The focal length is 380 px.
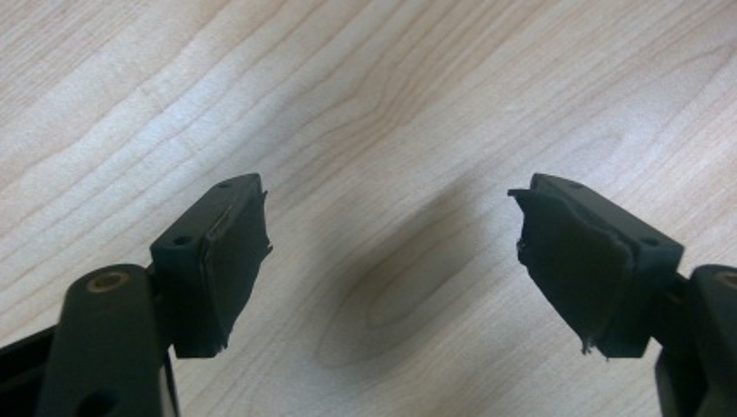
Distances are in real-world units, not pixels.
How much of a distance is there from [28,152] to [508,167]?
16.2 cm

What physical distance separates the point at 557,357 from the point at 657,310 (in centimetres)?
6.3

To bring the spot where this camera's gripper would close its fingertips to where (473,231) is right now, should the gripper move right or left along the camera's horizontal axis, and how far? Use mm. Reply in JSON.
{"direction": "right", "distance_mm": 30}

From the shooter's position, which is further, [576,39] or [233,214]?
[576,39]

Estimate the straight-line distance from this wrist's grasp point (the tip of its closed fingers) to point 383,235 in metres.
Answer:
0.02

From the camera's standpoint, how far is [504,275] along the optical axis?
0.12 meters

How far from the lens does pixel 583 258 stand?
80 millimetres

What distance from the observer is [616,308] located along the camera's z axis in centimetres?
7.2

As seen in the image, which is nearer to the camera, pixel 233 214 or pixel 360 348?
pixel 233 214

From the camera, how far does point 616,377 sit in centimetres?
12.4

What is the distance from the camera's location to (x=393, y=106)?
126 mm

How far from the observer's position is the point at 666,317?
0.07m

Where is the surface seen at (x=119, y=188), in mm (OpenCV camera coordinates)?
(-85, -7, 127)

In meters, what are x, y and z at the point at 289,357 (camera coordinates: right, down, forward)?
(-0.027, 0.049, 0.126)

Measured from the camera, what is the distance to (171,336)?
0.07 metres

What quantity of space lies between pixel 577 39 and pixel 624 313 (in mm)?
97

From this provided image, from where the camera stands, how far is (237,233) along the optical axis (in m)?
0.09

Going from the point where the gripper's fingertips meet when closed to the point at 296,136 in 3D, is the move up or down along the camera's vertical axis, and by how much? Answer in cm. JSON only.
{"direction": "up", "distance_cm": 2.0}

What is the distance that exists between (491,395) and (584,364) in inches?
1.30

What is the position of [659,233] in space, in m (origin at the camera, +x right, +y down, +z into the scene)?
(0.055, 0.005, 0.071)

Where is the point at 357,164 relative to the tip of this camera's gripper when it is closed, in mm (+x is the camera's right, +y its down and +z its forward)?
(-9, -10, 18)

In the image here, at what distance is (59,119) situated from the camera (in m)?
0.13

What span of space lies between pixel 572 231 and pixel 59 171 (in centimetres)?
15.8

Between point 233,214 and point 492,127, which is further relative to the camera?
point 492,127

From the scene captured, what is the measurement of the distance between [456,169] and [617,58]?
0.07 metres
